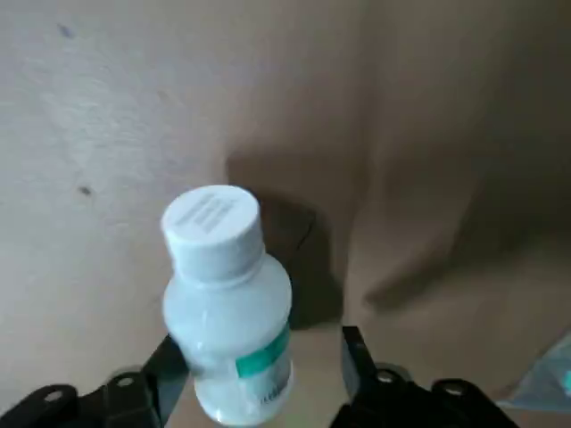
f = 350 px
Measure how much further back pixel (516, 308) is relative to pixel (545, 128).
(A) 7 mm
(B) 49 mm
(C) 14 mm
(D) 26 mm
-> (B) 49 mm
At what distance from the camera does the small white disinfectant at (227, 285) appear?
(A) 63 mm
(B) 38 mm
(C) 105 mm
(D) 176 mm
-> (C) 105 mm
Distance, pixel (545, 128) to the small white disinfectant at (227, 285)?
(A) 28 mm
(B) 105 mm
(C) 54 mm
-> (B) 105 mm
I need the depth offset of pixel (539, 215) relative to pixel (230, 27), please.
(A) 48 mm
(B) 82 mm
(C) 28 mm
(D) 16 mm
-> (C) 28 mm
Work out how far pixel (183, 166) is from the camera's viewpoint.
(A) 248 mm
(B) 119 mm
-> (B) 119 mm
please estimate depth for pixel (521, 160)
(A) 204 mm
(B) 107 mm
(C) 29 mm
(D) 56 mm
-> (B) 107 mm
What is the depth value of pixel (208, 289)?
(A) 22 mm
(B) 229 mm
(C) 49 mm
(D) 106 mm
-> (D) 106 mm
Can you measure pixel (539, 215) to pixel (208, 289)?
(A) 74 mm
(B) 48 mm
(C) 115 mm
(D) 31 mm
-> (C) 115 mm
